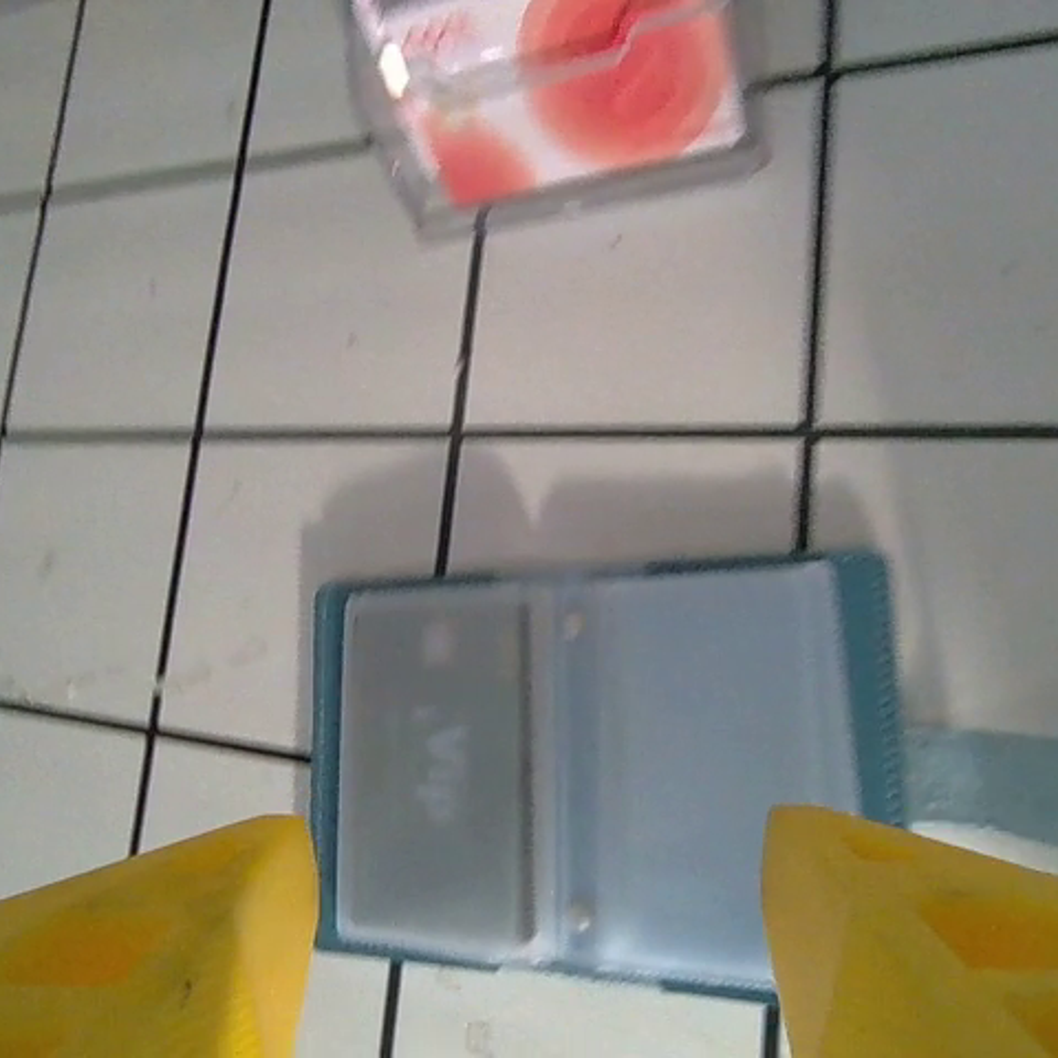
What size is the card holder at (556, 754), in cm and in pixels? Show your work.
Real size ≈ 15.6 cm
Opposite edges: (314, 802), (900, 769)
Apparent size = √((900 − 314)² + (802 − 769)²) = 587 px
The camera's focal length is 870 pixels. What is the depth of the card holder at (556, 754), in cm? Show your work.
Distance from the camera = focal length × real size ÷ apparent size = 870 × 15.6 ÷ 587 = 23.1 cm
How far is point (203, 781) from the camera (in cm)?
27.3
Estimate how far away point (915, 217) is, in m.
0.218
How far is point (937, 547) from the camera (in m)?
0.204
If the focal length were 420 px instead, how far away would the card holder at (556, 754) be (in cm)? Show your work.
Distance from the camera = focal length × real size ÷ apparent size = 420 × 15.6 ÷ 587 = 11.2 cm
